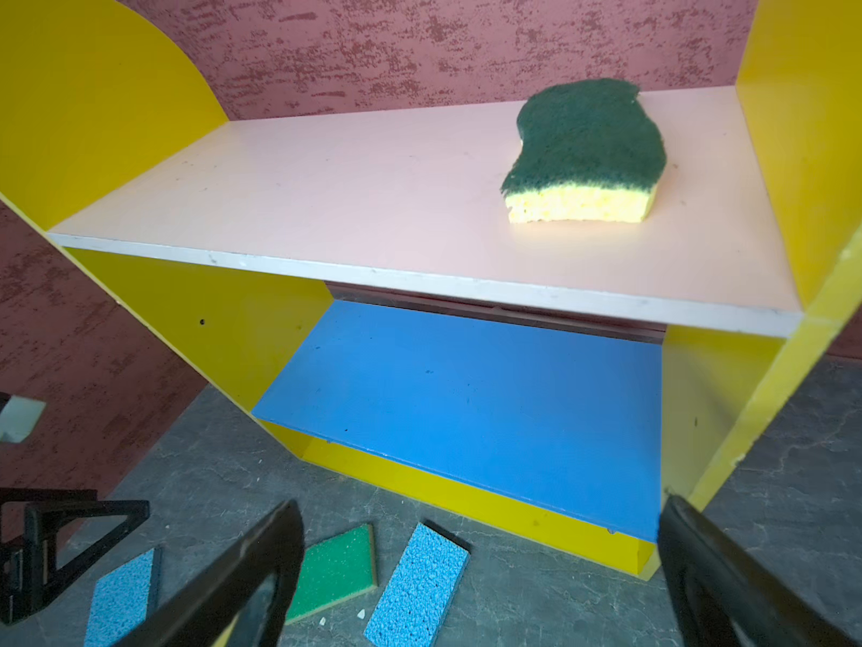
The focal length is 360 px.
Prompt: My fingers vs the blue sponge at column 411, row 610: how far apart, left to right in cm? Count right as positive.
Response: -6.9

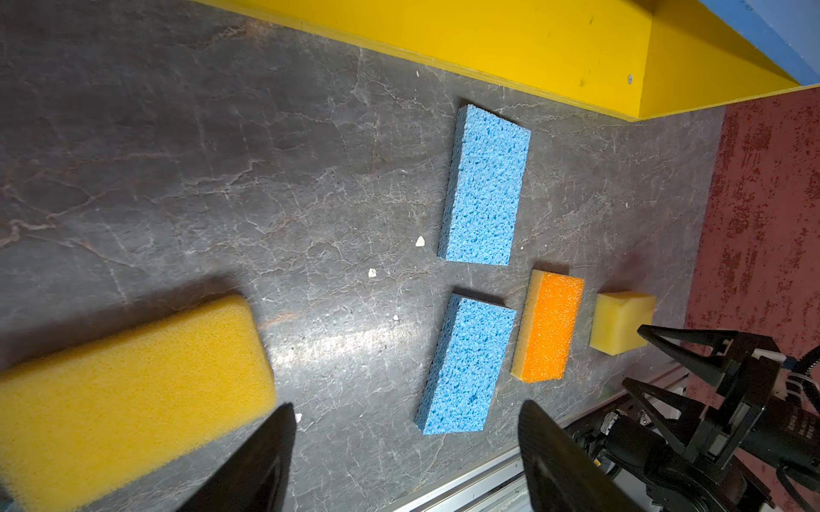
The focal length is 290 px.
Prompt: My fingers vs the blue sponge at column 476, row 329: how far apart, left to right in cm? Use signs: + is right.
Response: 6.8

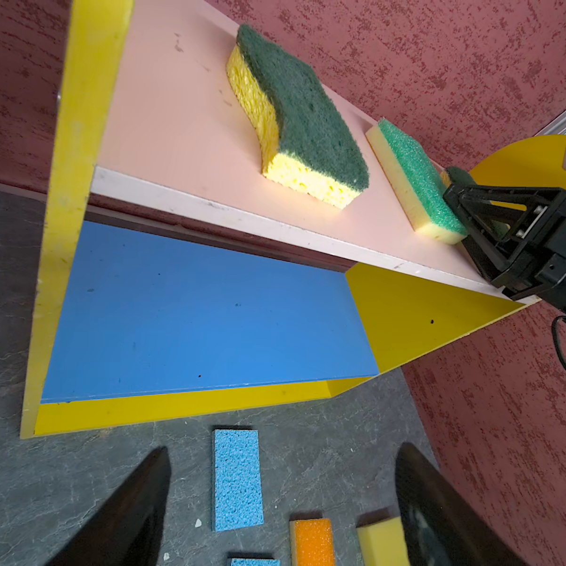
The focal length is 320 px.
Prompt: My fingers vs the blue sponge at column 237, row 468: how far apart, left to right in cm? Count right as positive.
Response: -6.4

